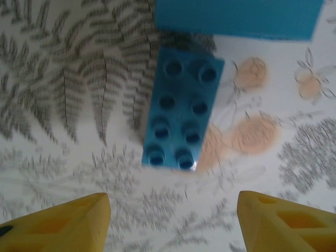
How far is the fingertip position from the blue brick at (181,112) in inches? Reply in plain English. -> The gap from the gripper tips to the blue brick at (181,112) is around 1.6 inches.
